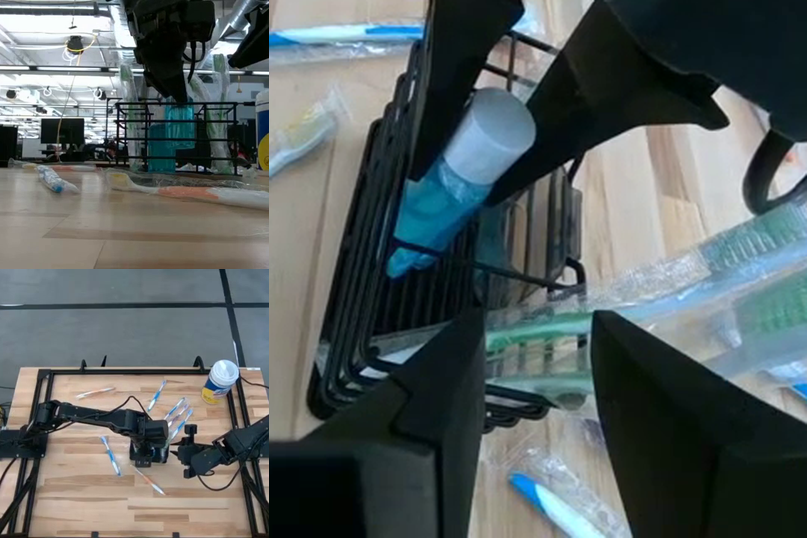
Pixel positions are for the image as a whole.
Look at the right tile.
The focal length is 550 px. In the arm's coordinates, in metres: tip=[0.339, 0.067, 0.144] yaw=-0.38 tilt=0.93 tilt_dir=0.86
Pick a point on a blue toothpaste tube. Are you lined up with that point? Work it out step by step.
Blue toothpaste tube: pixel (437, 202)
Where the gripper would land if it went straight down: (367, 439)
Offset right in the picture ~ -0.007 m (measured in the arm's xy plane; from this camera angle, the point appears right of the landing spot)
Offset up in the picture ~ 0.058 m
Picture right, in the arm's axes = (cos(yaw), sin(yaw)) = (cos(-0.38), sin(-0.38)) = (0.929, -0.371)
Picture up, in the arm's axes = (-sin(yaw), cos(yaw)) = (0.371, 0.929)
Move = offset right * picture right + offset up * picture up = -0.007 * (0.929, -0.371) + 0.058 * (0.371, 0.929) = (0.015, 0.056) m
Goal = tip + move = (0.339, 0.067) + (0.015, 0.056) = (0.354, 0.123) m
Distance to move = sqrt(0.015**2 + 0.056**2) = 0.058 m
Lined up (within 0.02 m)? 0.058 >= 0.02, so no
